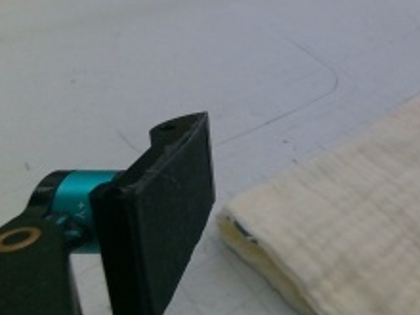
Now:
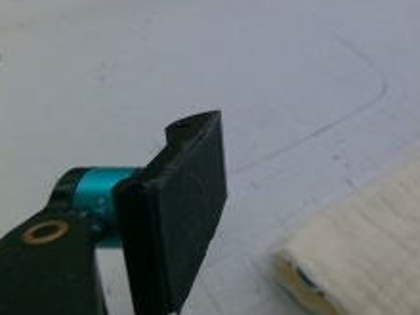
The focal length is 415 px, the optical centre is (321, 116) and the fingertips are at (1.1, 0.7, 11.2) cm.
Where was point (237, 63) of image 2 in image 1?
[200, 67]
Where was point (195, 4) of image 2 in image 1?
[164, 19]
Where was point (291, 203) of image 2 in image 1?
[240, 179]
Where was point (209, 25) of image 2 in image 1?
[175, 37]
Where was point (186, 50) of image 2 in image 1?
[153, 57]
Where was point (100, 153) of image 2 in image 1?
[68, 144]
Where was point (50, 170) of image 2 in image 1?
[22, 158]
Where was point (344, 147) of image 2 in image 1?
[294, 133]
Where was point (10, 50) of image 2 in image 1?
out of view
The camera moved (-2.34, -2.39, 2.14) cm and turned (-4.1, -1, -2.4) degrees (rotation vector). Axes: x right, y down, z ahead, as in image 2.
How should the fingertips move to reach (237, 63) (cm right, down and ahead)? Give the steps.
In image 1: (200, 67)
Lens distortion: small
Corrected for the turn = (200, 67) rotated by (4.1, 1, 2.4) degrees = (209, 32)
Disparity in y = 32 - 63 = -31 px
Pixels from centre = 32 - 116 = -84 px
Depth = (focal length * move down - pixels from centre * move ahead) / disparity = (415 * (-2.39) - (-84) * 2.14) / (-31) = (-991.85 - (-179.76)) / (-31) = -812.09 / (-31) = 26.2 cm
Right of the camera = (x - centre x) * depth / focal length = (237 - 321) * 26.2 / 415 = -5.3 cm
Down from the camera = (y - centre y) * depth / focal length = (63 - 116) * 26.2 / 415 = -3.3 cm
Offset = (right, down, depth) - fingertips = (-5.3, -3.3, 26.2) - (1.1, 0.7, 11.2) = (-6.4, -4.0, 15.0) cm
Between the fingers? no
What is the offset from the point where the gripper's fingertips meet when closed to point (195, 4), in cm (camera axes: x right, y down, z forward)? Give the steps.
In image 1: (164, 19)
Lens distortion: small
Corrected for the turn = (164, 19) rotated by (4.1, 1, 2.4) degrees = (174, -19)
Disparity in y = -19 - 4 = -23 px
Pixels from centre = -19 - 116 = -135 px
Depth = (focal length * move down - pixels from centre * move ahead) / disparity = (415 * (-2.39) - (-135) * 2.14) / (-23) = (-991.85 - (-288.9)) / (-23) = -702.95 / (-23) = 30.6 cm
Right of the camera = (x - centre x) * depth / focal length = (195 - 321) * 30.6 / 415 = -9.3 cm
Down from the camera = (y - centre y) * depth / focal length = (4 - 116) * 30.6 / 415 = -8.3 cm
Offset = (right, down, depth) - fingertips = (-9.3, -8.3, 30.6) - (1.1, 0.7, 11.2) = (-10.4, -9.0, 19.4) cm
Between the fingers? no
